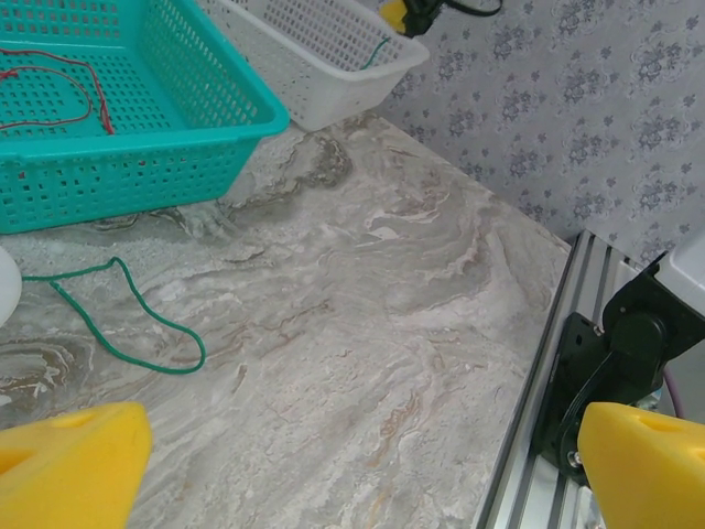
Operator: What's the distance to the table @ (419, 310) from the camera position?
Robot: roughly 16.8 inches
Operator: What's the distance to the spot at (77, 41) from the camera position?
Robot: roughly 19.8 inches
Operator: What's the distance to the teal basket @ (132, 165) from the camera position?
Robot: roughly 12.4 inches
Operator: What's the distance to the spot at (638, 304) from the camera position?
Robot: roughly 13.6 inches
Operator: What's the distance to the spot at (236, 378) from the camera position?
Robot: roughly 12.5 inches
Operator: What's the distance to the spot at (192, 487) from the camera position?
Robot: roughly 10.3 inches
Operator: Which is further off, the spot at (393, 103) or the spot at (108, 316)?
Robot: the spot at (393, 103)
